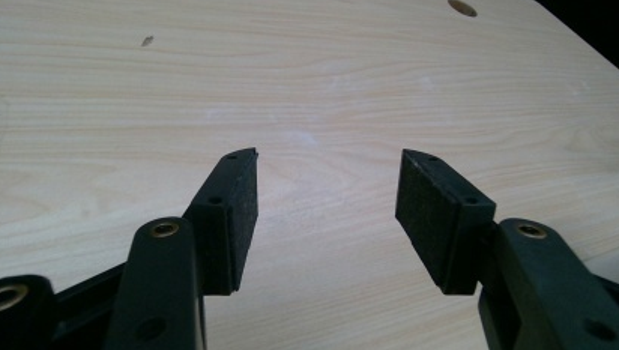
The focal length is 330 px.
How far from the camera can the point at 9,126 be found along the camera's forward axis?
0.185m

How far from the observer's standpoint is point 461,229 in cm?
7.9

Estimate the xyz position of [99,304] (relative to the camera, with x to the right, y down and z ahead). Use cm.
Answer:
(-4.3, 2.7, 6.7)

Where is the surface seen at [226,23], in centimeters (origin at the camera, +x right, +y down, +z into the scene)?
(-7.7, -14.0, 30.0)

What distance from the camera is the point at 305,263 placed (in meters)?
0.187

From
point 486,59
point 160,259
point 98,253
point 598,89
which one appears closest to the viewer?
point 160,259

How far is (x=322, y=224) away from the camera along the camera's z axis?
205mm

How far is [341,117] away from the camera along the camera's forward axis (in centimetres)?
26.8

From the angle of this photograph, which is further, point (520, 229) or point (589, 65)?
point (589, 65)

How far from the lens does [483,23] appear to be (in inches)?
18.87

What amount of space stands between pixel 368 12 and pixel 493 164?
0.233m

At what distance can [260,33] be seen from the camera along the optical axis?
0.305m

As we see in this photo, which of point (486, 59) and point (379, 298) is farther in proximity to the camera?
point (486, 59)

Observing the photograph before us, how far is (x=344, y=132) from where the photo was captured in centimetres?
25.9

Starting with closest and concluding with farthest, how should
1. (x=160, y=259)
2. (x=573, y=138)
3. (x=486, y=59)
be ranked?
1. (x=160, y=259)
2. (x=573, y=138)
3. (x=486, y=59)

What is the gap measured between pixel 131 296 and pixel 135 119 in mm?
187

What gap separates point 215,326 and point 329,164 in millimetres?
128

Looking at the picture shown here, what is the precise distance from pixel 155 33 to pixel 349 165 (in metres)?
0.191

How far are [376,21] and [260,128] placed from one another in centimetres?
23.8

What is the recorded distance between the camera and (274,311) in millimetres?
167

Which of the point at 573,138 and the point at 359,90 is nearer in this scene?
the point at 359,90

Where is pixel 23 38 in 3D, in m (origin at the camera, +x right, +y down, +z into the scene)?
(-0.199, -0.095, 0.225)

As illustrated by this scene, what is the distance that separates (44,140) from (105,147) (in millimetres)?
32
